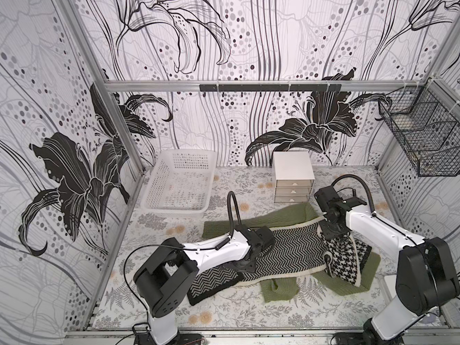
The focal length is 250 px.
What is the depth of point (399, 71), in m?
0.918
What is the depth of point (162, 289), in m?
0.467
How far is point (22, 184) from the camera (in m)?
0.619
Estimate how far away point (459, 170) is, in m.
0.768
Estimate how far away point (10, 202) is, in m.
0.588
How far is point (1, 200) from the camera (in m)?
0.569
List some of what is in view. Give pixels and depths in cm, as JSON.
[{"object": "white plastic perforated basket", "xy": [178, 181], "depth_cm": 116.9}, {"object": "aluminium base rail", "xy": [418, 344], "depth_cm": 76.4}]
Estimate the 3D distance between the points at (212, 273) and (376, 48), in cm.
94.7
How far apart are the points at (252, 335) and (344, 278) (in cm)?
34.6
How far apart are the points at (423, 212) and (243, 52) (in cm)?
90.3
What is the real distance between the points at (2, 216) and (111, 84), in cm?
57.9
